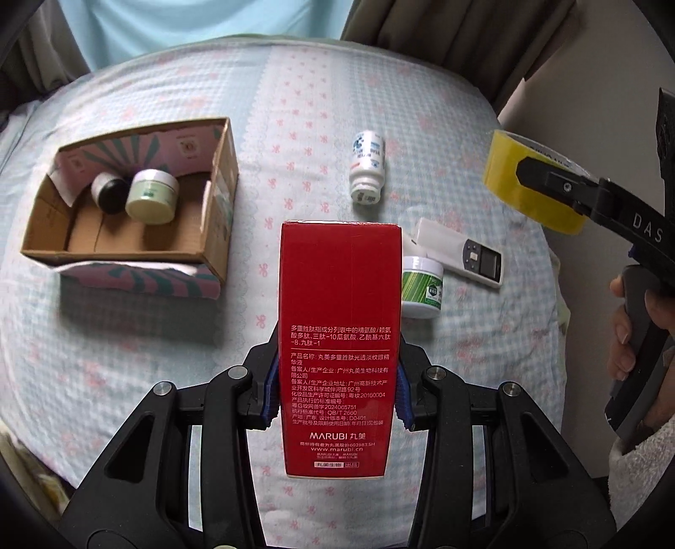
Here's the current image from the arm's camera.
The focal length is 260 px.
The scene depth at pixel [143, 115] is 0.341 meters.
The scene depth at pixel [339, 124] is 0.395 meters.
The scene depth at pixel [184, 308] is 0.265 meters.
The scene depth at pixel [329, 393] is 0.081 meters.
The scene depth at pixel [500, 191] is 0.146 meters.
